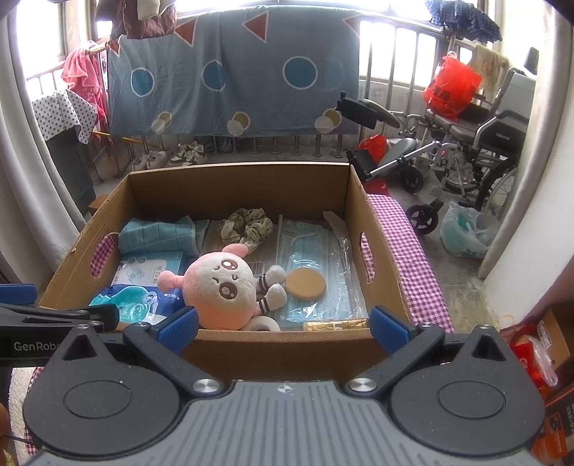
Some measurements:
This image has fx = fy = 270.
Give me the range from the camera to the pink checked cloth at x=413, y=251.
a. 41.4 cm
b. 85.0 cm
a
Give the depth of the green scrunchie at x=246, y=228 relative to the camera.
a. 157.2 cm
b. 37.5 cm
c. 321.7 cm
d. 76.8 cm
b
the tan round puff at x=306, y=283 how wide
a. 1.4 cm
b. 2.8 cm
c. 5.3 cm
c
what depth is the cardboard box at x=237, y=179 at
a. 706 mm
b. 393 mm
b
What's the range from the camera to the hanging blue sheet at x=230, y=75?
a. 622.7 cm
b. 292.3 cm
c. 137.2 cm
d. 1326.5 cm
c
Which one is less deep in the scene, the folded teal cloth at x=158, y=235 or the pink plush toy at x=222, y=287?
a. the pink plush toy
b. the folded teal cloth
a
